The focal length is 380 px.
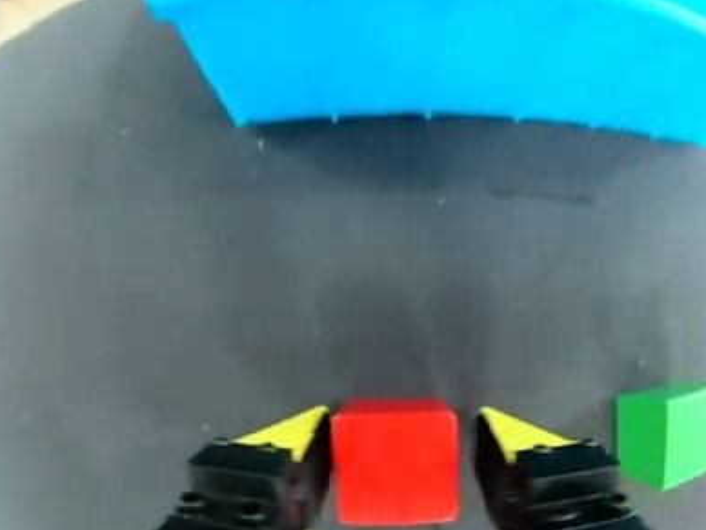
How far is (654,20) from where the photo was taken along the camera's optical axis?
0.065 metres

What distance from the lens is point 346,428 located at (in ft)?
0.280

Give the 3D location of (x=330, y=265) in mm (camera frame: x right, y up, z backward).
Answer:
(-7, 0, -123)

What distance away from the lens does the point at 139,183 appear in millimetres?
136

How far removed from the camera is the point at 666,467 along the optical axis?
72 millimetres

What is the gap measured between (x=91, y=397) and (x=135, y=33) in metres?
0.187

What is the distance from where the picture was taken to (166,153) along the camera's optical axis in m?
0.138

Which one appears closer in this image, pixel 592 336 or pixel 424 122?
pixel 592 336

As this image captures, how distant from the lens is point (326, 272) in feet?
0.402

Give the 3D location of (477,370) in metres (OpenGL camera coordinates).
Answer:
(0.038, -0.033, -0.112)

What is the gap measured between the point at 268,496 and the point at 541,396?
0.290 feet

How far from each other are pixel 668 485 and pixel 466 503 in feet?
0.216

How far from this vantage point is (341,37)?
3.73 inches

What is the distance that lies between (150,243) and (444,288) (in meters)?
0.107

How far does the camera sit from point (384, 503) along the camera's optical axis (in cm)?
8.0

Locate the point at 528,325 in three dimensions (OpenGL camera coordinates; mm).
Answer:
(56, -20, -114)

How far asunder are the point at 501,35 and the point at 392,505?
128mm

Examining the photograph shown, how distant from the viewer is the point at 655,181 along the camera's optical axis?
0.121 m

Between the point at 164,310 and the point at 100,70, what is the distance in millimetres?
148

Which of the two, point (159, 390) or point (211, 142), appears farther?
point (211, 142)

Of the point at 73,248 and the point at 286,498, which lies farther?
the point at 73,248
